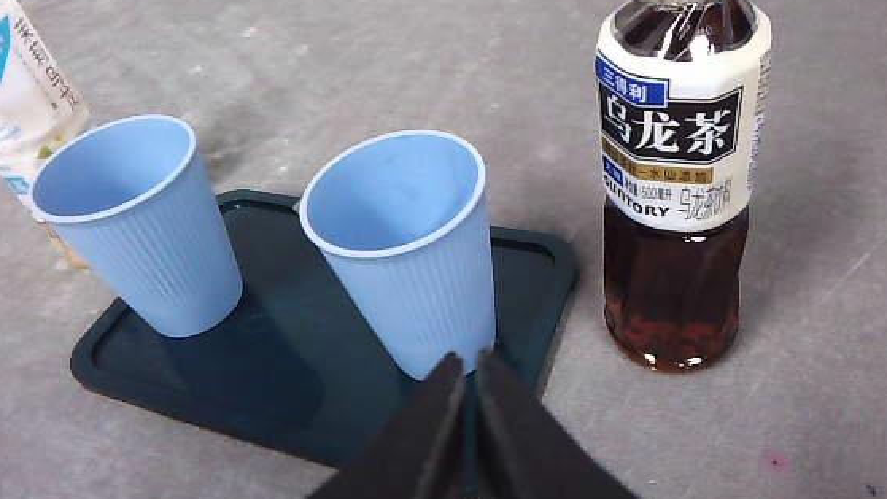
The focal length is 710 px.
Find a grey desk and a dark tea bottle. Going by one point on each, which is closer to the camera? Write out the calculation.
Grey desk: pixel (833, 348), depth ≈ 33.6 cm
Dark tea bottle: pixel (682, 158), depth ≈ 24.9 cm
Compare the depths: 24.9 < 33.6
Closer: dark tea bottle
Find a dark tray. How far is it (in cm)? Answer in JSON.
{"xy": [169, 371], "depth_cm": 39.4}
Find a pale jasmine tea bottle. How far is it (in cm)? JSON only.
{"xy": [3, 77], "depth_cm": 40.1}
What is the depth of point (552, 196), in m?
0.447
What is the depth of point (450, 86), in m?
0.560
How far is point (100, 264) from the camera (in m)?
0.362
